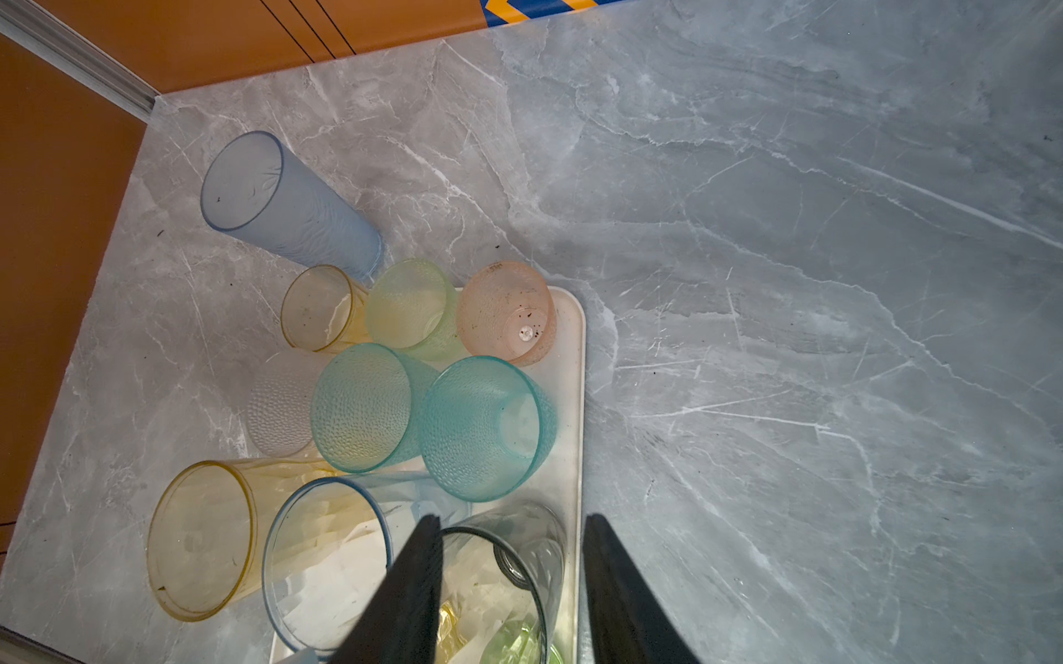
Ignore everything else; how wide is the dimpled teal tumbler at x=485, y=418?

8.0 centimeters.

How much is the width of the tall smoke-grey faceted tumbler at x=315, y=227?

7.2 centimeters.

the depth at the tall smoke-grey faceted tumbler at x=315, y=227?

32.5 centimeters.

